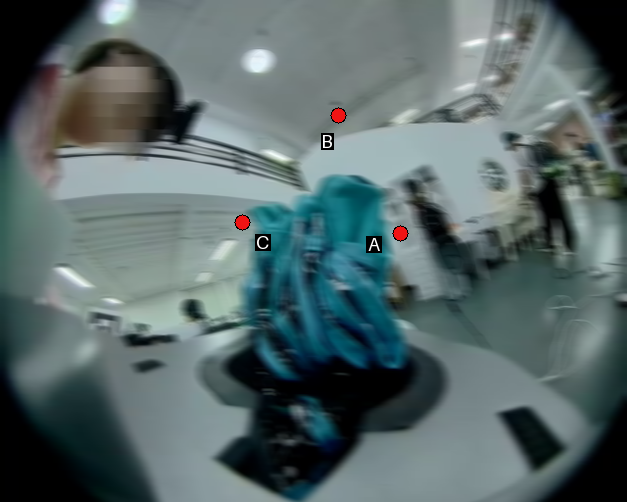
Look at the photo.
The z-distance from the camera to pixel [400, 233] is 2.20 m.
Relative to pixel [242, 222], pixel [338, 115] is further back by 1.70 m.
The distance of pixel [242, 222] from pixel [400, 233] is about 3.01 m.
